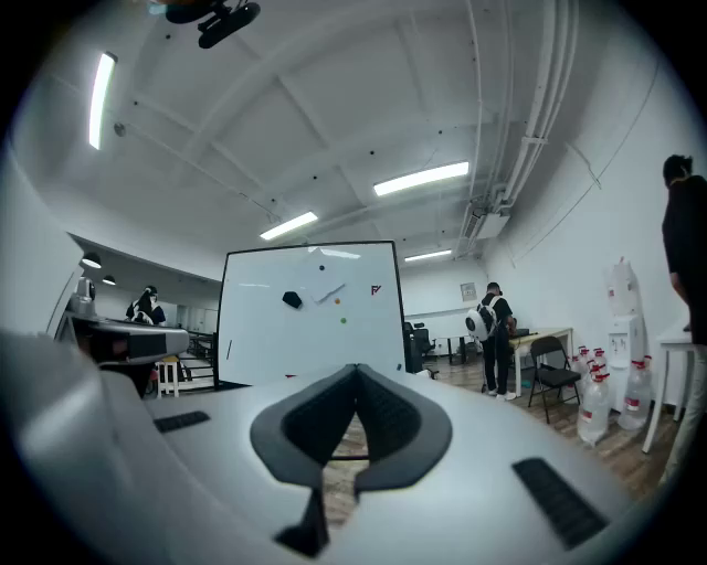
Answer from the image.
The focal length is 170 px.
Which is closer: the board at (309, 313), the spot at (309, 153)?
board at (309, 313)
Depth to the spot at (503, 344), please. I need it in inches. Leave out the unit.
66.9
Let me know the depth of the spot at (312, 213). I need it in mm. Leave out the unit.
2437
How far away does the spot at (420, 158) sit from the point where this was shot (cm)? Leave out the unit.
233.7
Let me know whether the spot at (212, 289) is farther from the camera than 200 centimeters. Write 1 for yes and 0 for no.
1
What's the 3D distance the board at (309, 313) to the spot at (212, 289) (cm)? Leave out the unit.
528.7
